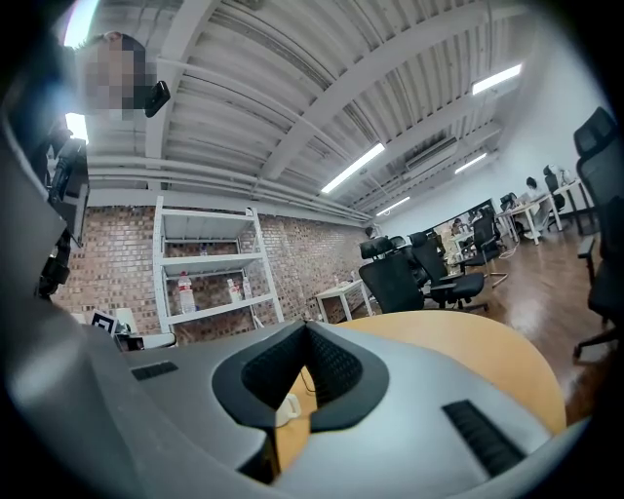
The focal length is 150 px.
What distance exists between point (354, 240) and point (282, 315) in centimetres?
341.0

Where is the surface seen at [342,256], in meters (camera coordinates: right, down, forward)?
(0.742, 0.214, 3.544)

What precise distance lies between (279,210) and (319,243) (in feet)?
3.556

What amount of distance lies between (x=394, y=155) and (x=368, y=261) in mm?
3026

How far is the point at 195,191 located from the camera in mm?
1794

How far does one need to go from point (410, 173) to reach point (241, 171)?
12.062ft

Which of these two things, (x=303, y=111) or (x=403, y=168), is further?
(x=403, y=168)

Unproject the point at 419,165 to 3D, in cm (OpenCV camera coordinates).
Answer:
(243.2, -188.1, 263.8)

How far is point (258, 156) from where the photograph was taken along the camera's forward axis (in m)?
1.934

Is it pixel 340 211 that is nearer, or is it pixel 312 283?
pixel 312 283

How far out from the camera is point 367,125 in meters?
1.846

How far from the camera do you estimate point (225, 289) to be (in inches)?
62.15

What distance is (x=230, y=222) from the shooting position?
55.77 inches

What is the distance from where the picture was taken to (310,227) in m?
3.154

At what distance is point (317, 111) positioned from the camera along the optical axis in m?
1.384

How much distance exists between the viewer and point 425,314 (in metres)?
0.501

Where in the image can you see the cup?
(286,408)

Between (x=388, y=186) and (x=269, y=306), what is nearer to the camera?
(x=269, y=306)
